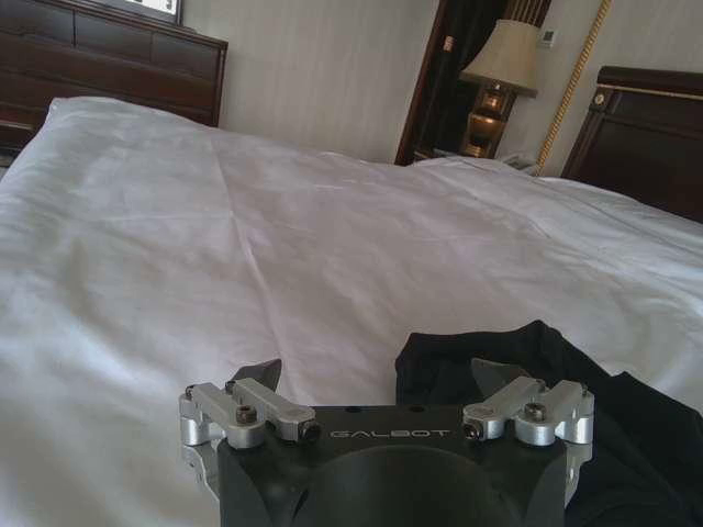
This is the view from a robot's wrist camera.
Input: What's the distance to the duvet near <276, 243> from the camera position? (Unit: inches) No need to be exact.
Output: ~23 in
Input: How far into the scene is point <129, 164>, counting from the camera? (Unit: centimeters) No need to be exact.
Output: ~77 cm
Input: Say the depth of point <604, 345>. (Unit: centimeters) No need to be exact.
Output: ~59 cm
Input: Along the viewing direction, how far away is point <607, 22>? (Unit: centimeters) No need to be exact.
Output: ~208 cm
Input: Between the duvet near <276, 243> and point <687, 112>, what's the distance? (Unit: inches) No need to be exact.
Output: ~76 in
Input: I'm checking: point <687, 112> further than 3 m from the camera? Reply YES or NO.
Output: NO
